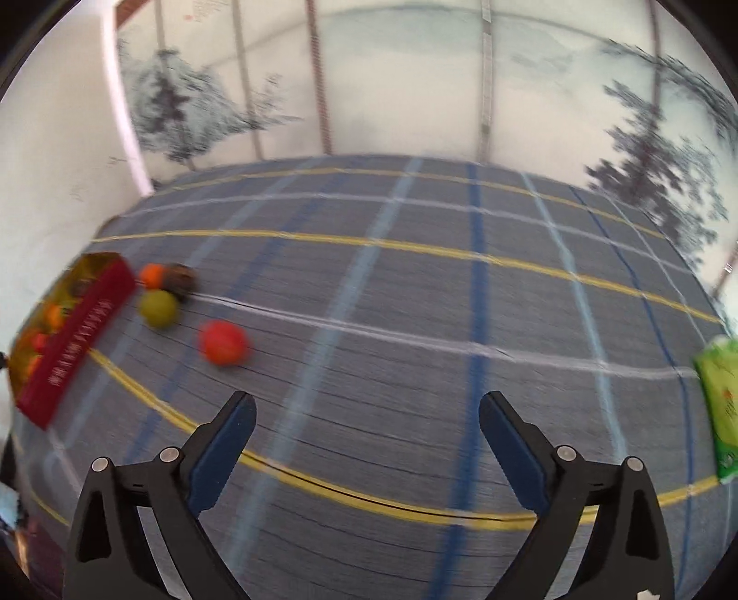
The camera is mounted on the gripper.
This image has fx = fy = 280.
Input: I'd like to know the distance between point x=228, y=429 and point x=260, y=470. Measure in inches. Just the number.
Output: 3.0
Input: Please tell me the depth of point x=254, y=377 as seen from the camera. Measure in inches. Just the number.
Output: 7.1
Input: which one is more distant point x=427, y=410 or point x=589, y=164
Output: point x=589, y=164
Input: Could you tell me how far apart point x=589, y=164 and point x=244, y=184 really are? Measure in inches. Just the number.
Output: 34.0
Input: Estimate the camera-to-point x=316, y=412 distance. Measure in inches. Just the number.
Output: 6.3
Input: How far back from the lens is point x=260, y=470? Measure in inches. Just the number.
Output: 5.3
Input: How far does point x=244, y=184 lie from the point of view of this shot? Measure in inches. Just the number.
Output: 18.3
